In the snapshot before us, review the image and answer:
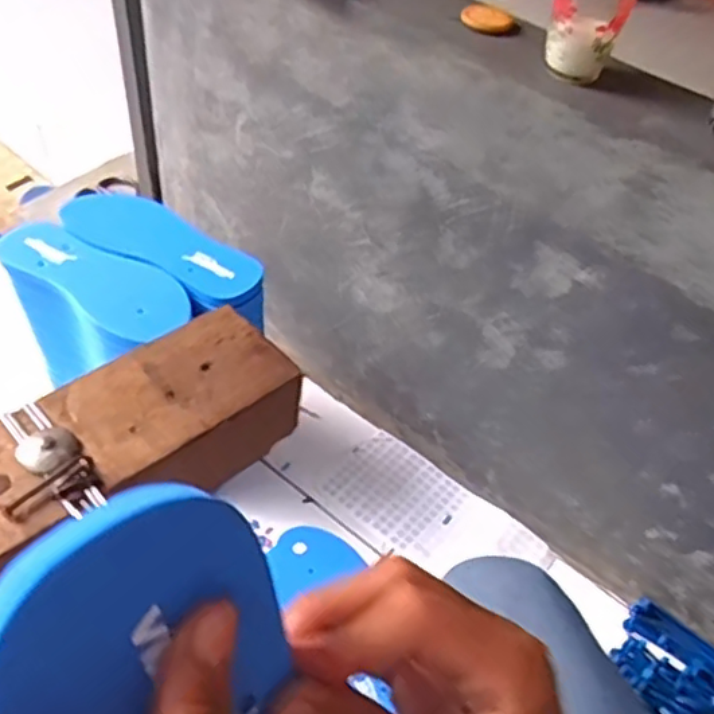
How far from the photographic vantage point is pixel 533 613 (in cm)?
56.1

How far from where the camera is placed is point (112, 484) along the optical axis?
0.278 meters

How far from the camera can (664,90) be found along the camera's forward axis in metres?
0.611

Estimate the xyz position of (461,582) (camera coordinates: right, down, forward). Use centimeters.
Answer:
(8.2, 17.4, 59.2)

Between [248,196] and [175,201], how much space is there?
0.543ft

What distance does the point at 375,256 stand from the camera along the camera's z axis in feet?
2.741

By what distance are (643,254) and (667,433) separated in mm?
181

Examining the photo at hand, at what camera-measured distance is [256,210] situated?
937mm

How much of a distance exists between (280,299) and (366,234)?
22.6cm

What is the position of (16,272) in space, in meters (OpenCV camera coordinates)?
(-0.346, -0.087, 0.792)

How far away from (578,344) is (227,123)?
0.481m

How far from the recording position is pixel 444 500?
925mm

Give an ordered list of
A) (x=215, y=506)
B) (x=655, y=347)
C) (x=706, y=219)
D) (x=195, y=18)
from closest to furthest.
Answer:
(x=215, y=506), (x=706, y=219), (x=655, y=347), (x=195, y=18)

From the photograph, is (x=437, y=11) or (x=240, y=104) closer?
(x=437, y=11)

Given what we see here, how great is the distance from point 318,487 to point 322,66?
1.595 ft

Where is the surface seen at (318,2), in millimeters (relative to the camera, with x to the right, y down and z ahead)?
(-36, -331, 695)

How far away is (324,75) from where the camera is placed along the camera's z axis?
0.742 m

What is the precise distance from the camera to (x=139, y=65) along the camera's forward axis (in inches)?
38.61

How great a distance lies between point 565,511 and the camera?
2.724 ft

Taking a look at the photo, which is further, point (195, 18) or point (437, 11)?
point (195, 18)

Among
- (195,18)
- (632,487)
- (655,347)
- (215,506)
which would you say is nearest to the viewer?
(215,506)

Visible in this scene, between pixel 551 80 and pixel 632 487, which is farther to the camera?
pixel 632 487

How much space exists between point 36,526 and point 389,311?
0.631 metres
